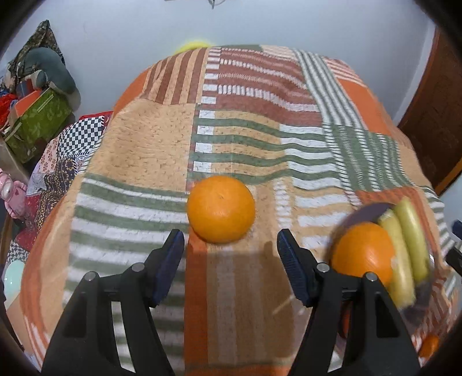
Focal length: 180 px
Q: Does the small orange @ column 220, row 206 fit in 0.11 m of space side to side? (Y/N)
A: Y
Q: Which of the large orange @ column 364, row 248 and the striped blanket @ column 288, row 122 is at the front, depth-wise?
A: the large orange
